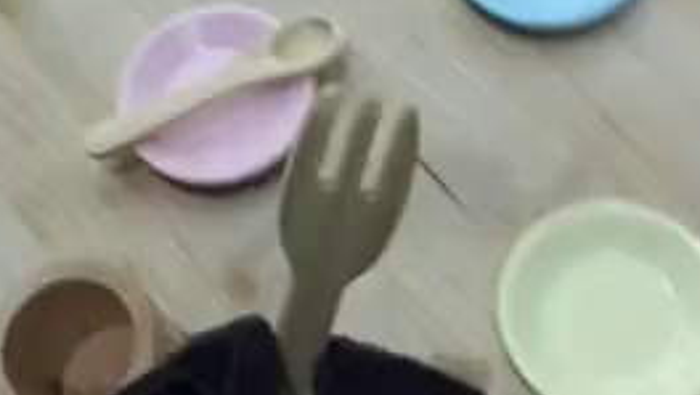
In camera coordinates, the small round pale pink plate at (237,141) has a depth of 0.380 m.
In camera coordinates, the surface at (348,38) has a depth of 0.403 m.
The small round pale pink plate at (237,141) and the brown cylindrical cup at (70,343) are 0.102 m apart.
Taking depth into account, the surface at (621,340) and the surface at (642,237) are 0.038 m apart.
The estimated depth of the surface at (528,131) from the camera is 0.380 m.
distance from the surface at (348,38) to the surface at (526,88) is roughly 0.074 m
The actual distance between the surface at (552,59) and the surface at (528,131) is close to 0.033 m.
